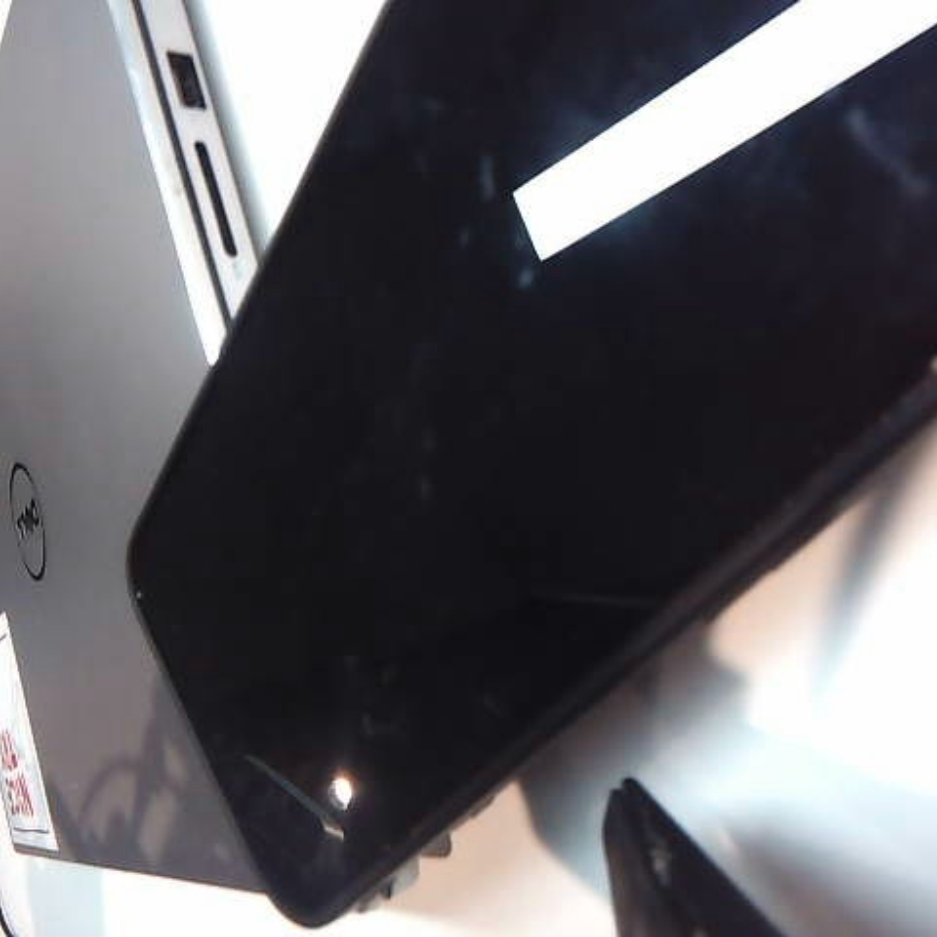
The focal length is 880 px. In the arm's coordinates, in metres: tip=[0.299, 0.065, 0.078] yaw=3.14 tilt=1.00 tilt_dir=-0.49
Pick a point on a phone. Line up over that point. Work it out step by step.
Phone: at (485, 449)
Going straight down, the gripper lands at: (488, 748)
Offset right in the picture ≈ -0.004 m
Offset up in the picture ≈ 0.037 m
Picture right, in the arm's axes = (cos(yaw), sin(yaw)) = (cos(3.14), sin(3.14)) = (-1.000, 0.002)
Picture up, in the arm's axes = (-sin(yaw), cos(yaw)) = (-0.002, -1.000)
Move = offset right * picture right + offset up * picture up = -0.004 * (-1.000, 0.002) + 0.037 * (-0.002, -1.000) = (0.004, -0.037) m
New position = tip + move = (0.299, 0.065) + (0.004, -0.037) = (0.303, 0.028) m
Length of the move = sqrt(0.004^2 + (-0.037)^2) = 0.037 m
Lined up before moving (within 0.02 m)? 0.037 >= 0.02, so no
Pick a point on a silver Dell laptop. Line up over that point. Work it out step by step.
Silver Dell laptop: at (98, 272)
Going straight down, the gripper lands at: (488, 748)
Offset right in the picture ≈ -0.136 m
Offset up in the picture ≈ 0.064 m
Picture right, in the arm's axes = (cos(yaw), sin(yaw)) = (cos(3.14), sin(3.14)) = (-1.000, 0.002)
Picture up, in the arm's axes = (-sin(yaw), cos(yaw)) = (-0.002, -1.000)
Move = offset right * picture right + offset up * picture up = -0.136 * (-1.000, 0.002) + 0.064 * (-0.002, -1.000) = (0.136, -0.064) m
New position = tip + move = (0.299, 0.065) + (0.136, -0.064) = (0.435, 0.001) m
Length of the move = sqrt(0.136^2 + (-0.064)^2) = 0.150 m
Lined up before moving (within 0.02 m)? 0.150 >= 0.02, so no
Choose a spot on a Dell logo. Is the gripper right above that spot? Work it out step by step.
Dell logo: at (26, 502)
Going straight down, the gripper lands at: (488, 748)
Offset right in the picture ≈ -0.228 m
Offset up in the picture ≈ -0.006 m, after correcting for the viewing angle (in raw pixels, the point is above the landing spot)
Picture right, in the arm's axes = (cos(yaw), sin(yaw)) = (cos(3.14), sin(3.14)) = (-1.000, 0.002)
Picture up, in the arm's axes = (-sin(yaw), cos(yaw)) = (-0.002, -1.000)
Move = offset right * picture right + offset up * picture up = -0.228 * (-1.000, 0.002) + (-0.006) * (-0.002, -1.000) = (0.228, 0.006) m
New position = tip + move = (0.299, 0.065) + (0.228, 0.006) = (0.527, 0.071) m
Length of the move = sqrt(0.228^2 + 0.006^2) = 0.228 m
Lined up (within 0.02 m)? 0.228 >= 0.02, so no
